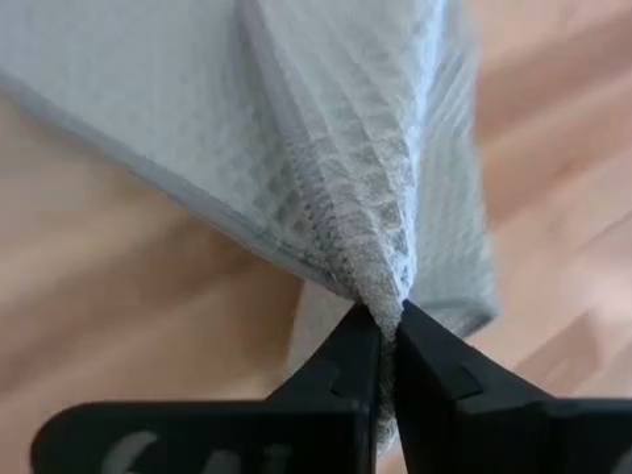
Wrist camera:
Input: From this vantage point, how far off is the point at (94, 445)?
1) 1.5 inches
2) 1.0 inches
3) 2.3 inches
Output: 1) 1.5 inches
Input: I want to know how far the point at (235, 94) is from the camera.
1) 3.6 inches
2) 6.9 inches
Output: 2) 6.9 inches
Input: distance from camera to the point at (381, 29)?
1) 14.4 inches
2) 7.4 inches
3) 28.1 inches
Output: 2) 7.4 inches
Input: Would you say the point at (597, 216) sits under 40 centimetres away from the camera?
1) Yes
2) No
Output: 1) Yes
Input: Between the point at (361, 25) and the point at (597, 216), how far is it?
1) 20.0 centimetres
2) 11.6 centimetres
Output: 1) 20.0 centimetres
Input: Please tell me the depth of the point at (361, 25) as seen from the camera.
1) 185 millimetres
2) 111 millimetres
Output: 1) 185 millimetres
